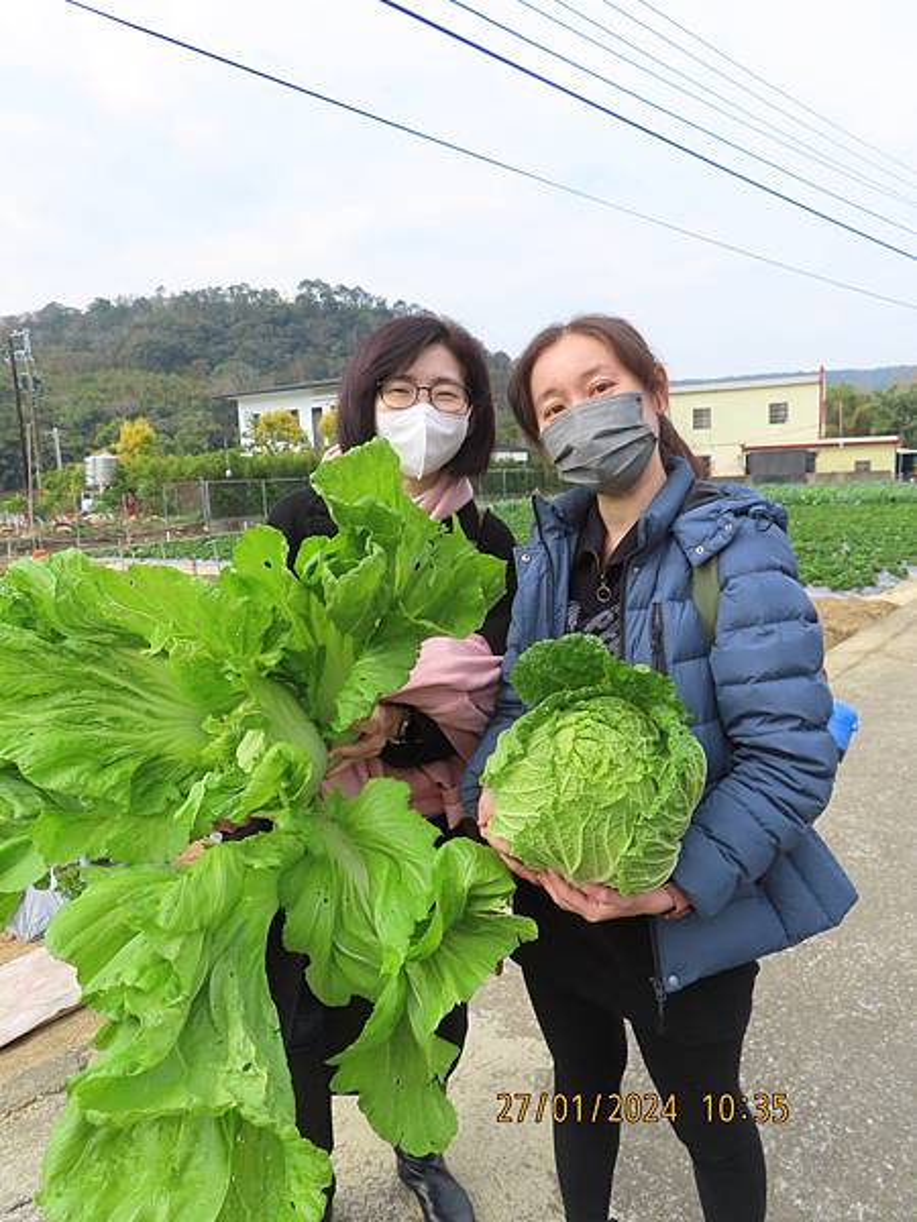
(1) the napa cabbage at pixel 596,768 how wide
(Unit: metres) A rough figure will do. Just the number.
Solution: 0.2
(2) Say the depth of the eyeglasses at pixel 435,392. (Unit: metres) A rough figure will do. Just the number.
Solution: 1.7
